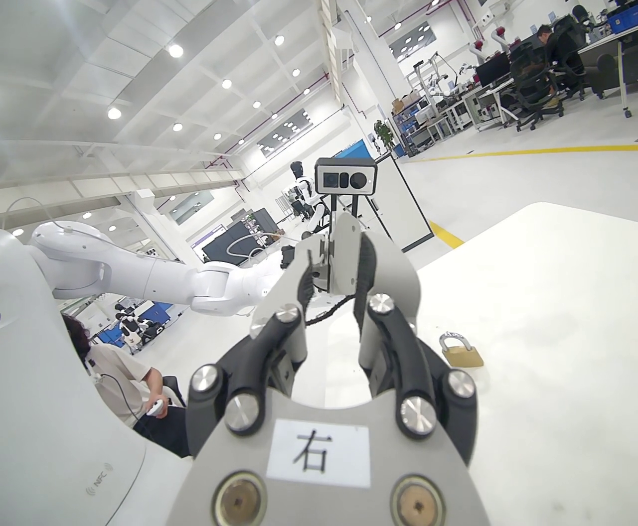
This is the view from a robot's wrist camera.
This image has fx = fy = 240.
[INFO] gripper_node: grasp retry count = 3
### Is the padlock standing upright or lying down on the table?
The padlock is lying down on the table.

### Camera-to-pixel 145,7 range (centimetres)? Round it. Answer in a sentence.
Pixel 145,7 is at a depth of 266 centimeters.

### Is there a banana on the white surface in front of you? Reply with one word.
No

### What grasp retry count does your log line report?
The log line reports a grasp retry count of 3.

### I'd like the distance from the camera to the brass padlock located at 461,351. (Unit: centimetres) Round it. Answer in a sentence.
The distance between the lens and the brass padlock located at 461,351 is 32 centimeters.

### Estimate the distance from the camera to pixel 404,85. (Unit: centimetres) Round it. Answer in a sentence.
Pixel 404,85 sits 557 centimeters from the camera.

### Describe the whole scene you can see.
My metal gripper reaches over a white tabletop in a large, bright indoor workspace, with a small brass padlock lying to the right. A white robot arm is on the left, and a seated person is partly visible below it. Further back are desks, office chairs, more equipment and rows of round ceiling lights.

